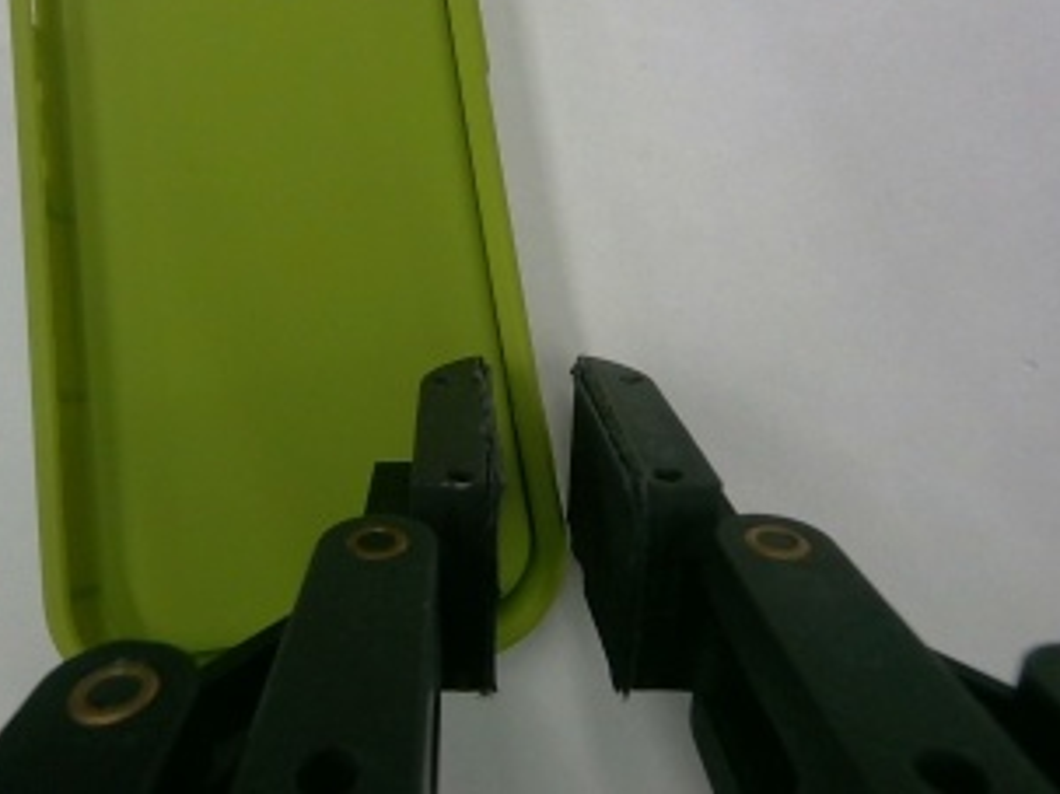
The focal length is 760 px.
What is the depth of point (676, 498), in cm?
7.0
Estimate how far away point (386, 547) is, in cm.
6.9
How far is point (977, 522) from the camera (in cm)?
11.2
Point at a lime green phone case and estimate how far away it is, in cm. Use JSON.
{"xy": [271, 260], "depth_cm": 12.8}
